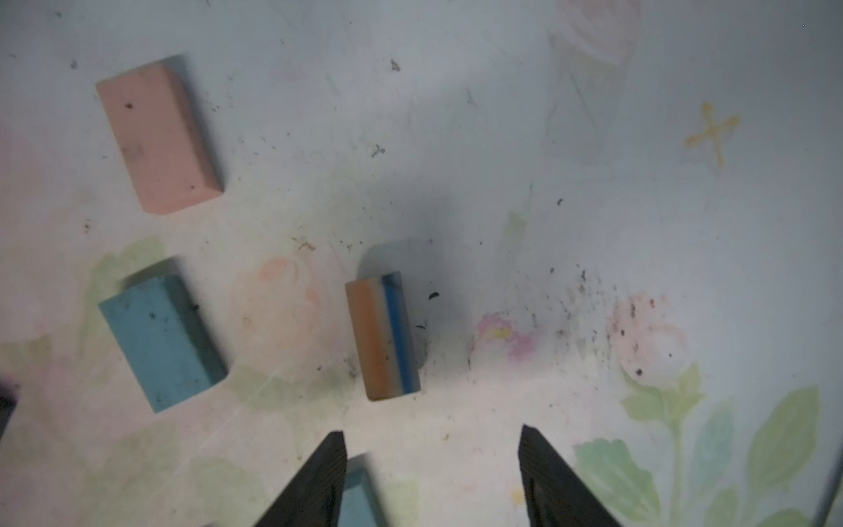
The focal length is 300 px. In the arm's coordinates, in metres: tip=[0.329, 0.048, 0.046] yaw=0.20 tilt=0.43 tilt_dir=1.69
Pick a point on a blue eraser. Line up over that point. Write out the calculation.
Blue eraser: pixel (161, 342)
Going straight down, the gripper lands at: (423, 392)
Error right in the picture ≈ -0.099 m
Error up in the picture ≈ 0.023 m
Picture right, in the arm's axes = (cos(yaw), sin(yaw)) = (cos(0.20), sin(0.20)) = (0.980, 0.199)
Picture up, in the arm's axes = (-sin(yaw), cos(yaw)) = (-0.199, 0.980)
Move = error right · picture right + error up · picture up = -0.099 · (0.980, 0.199) + 0.023 · (-0.199, 0.980) = (-0.102, 0.003) m
Target = tip + move = (0.329, 0.048) + (-0.102, 0.003) = (0.227, 0.051) m
Length of the move = √((-0.102)² + 0.003²) = 0.102 m
Already lined up (within 0.02 m)? 0.102 ≥ 0.02, so no
